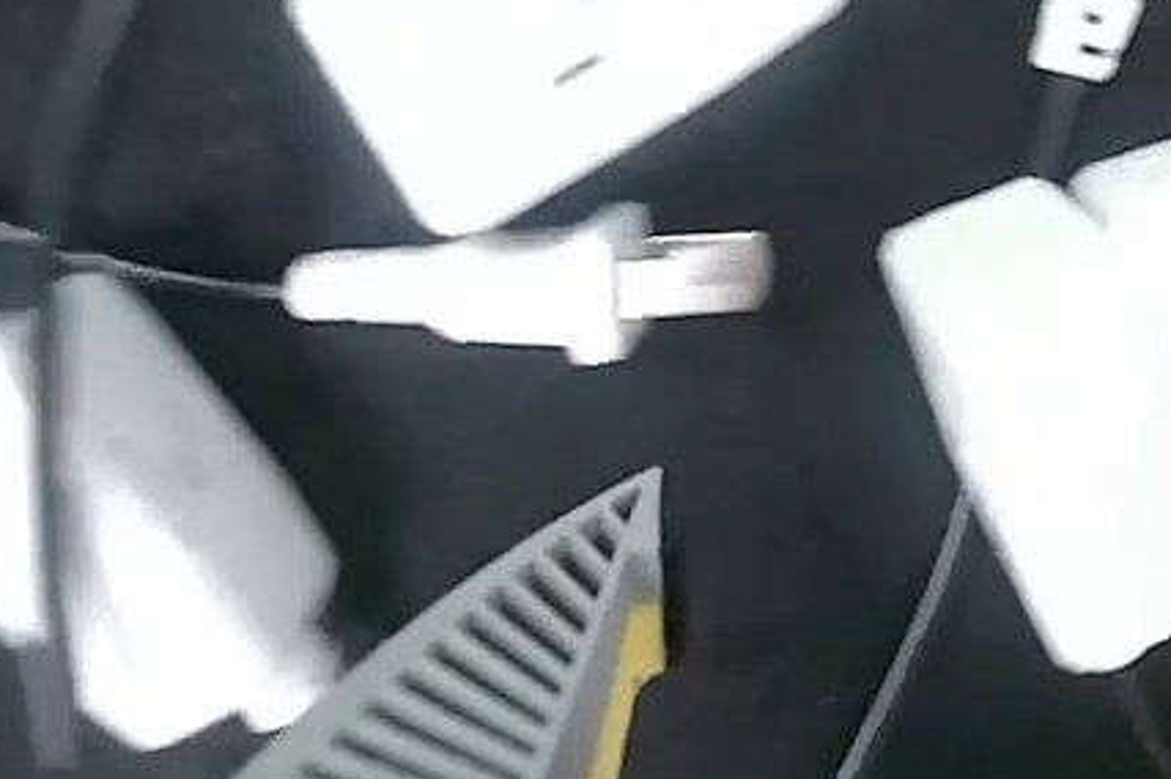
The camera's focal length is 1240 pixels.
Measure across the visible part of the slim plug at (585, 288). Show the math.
Physical span ~ 5.1 cm
Endpoints: (365, 323), (772, 259)
Span in pixels = sqrt((772 - 365)**2 + (323 - 259)**2) = 412 px
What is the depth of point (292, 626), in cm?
14.5
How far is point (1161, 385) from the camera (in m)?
0.133
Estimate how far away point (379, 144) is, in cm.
12.3
